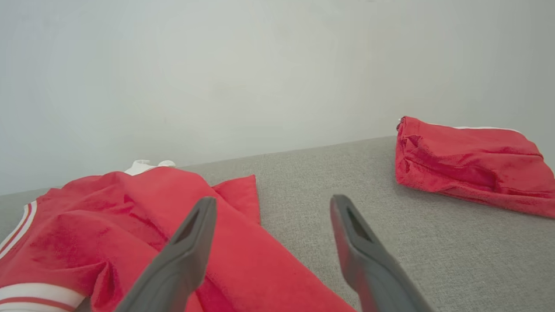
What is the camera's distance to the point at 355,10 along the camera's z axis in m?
0.546

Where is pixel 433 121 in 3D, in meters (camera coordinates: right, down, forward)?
(0.332, -0.074, 0.615)

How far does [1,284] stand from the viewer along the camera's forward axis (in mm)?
182

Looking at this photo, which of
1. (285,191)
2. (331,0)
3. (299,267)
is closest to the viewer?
(299,267)

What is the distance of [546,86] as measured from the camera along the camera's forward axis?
1.971 ft

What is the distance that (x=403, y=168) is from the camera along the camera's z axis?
0.982ft

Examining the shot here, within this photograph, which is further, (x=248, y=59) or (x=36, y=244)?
(x=248, y=59)

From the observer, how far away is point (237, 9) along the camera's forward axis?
1.771 feet

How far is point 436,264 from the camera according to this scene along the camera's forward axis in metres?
0.213

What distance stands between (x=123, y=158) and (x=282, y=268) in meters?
0.549

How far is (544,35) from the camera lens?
22.37 inches

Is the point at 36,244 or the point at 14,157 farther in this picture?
the point at 14,157

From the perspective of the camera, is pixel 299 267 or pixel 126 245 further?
pixel 126 245

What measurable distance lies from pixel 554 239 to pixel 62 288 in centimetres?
39.2

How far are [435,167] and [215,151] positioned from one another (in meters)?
0.449

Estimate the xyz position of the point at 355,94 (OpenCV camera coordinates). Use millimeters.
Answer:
(158, -122, 594)

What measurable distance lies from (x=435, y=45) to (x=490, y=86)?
156 millimetres

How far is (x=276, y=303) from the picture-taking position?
0.173 m

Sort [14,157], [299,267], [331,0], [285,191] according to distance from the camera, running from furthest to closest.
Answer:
[14,157] → [331,0] → [285,191] → [299,267]

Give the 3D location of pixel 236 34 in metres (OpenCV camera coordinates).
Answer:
(-0.074, -0.217, 0.553)

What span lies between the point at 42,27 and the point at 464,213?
2.343ft

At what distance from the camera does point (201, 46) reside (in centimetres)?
55.7

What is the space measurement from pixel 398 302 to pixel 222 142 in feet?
1.892
